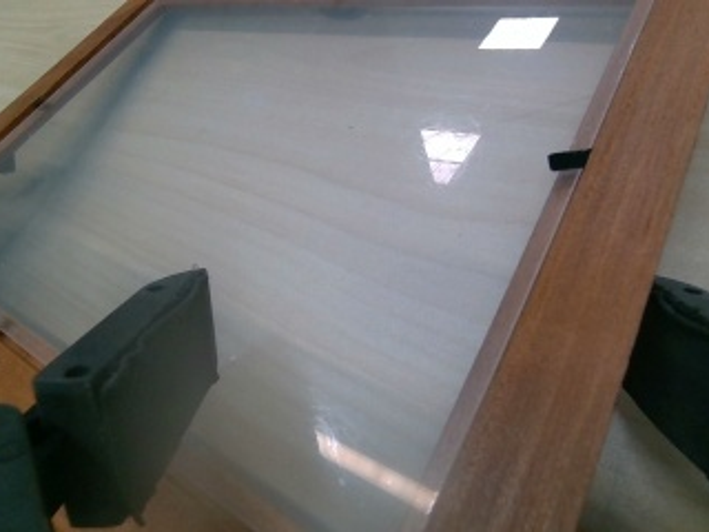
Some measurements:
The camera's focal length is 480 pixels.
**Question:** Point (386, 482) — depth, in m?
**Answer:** Approximately 0.115 m

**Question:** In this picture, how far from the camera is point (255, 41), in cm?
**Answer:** Approximately 21.5 cm

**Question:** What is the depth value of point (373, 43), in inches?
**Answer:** Approximately 7.2 in

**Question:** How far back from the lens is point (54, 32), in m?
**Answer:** Approximately 0.314 m

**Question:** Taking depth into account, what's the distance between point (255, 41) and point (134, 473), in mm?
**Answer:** Approximately 196 mm

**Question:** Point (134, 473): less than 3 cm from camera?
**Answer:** No

